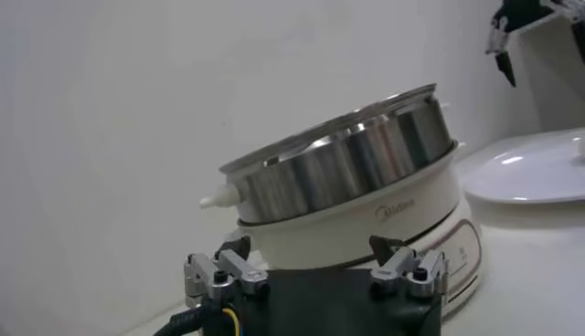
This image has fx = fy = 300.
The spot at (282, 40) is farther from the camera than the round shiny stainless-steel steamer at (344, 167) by four hundred thirty-nine millimetres.
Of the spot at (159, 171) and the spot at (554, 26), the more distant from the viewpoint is the spot at (554, 26).
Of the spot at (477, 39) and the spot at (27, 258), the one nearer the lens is the spot at (27, 258).
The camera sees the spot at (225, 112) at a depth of six hundred seventy-one millimetres.
